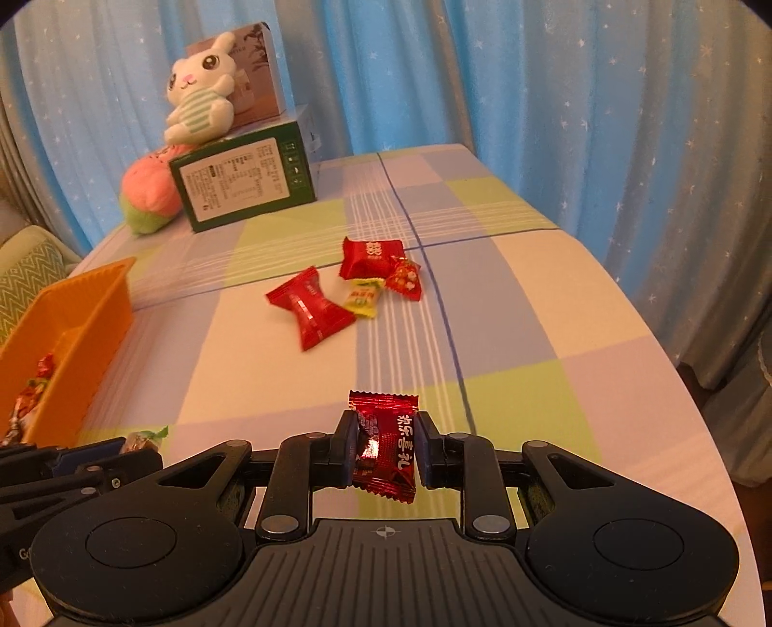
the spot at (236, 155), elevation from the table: 102 millimetres
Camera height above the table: 203 millimetres
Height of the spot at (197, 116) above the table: 178 millimetres
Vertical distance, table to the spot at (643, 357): 0 millimetres
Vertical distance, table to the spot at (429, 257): 0 millimetres
